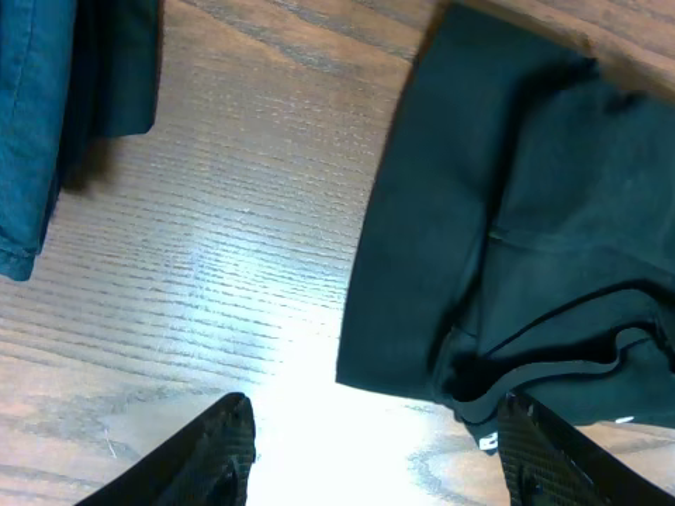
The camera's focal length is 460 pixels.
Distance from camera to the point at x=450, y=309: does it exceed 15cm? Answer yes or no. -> Yes.
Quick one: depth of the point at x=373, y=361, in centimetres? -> It's 26.7cm away.
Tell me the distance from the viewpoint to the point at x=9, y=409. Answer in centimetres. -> It's about 27.2cm away.
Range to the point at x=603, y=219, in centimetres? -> It's roughly 23.6cm from the lens.
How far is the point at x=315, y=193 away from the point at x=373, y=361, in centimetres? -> ~10.4cm
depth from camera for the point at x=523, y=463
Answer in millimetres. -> It's roughly 79mm from the lens.
